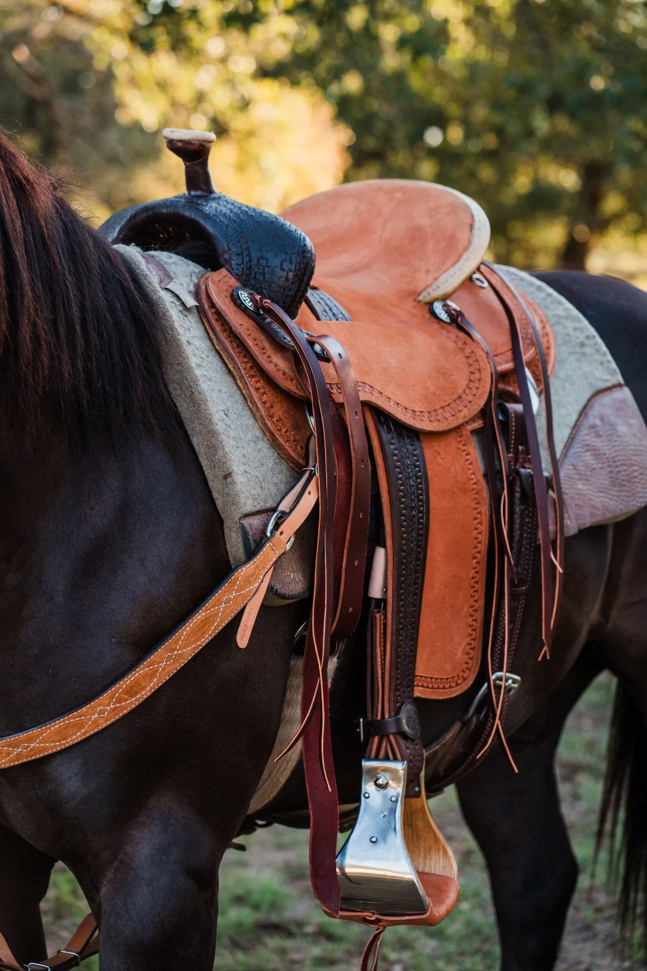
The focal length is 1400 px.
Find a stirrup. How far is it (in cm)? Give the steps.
Location: (391, 847)
Opposite edges: (389, 760), (393, 916)
Apparent size = sqrt((393 - 389)^2 + (916 - 760)^2) = 156 px
Actual size: about 16.0 cm
Depth = focal length * actual size / apparent size = 1400 * 16.0 / 156 = 143.6 cm
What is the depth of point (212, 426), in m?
1.320
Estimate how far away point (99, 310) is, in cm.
129.4
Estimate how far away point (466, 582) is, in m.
1.536
